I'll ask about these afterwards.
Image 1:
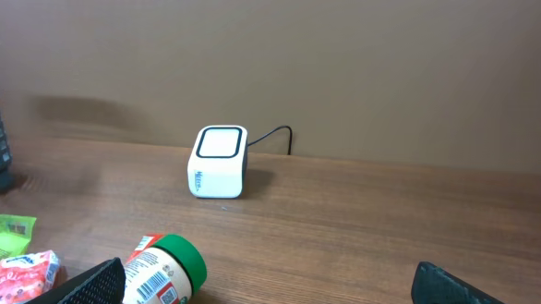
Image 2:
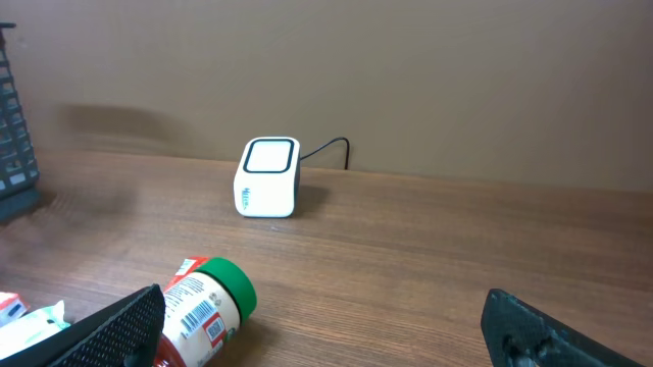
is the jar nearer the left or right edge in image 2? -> left
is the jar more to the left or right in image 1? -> left
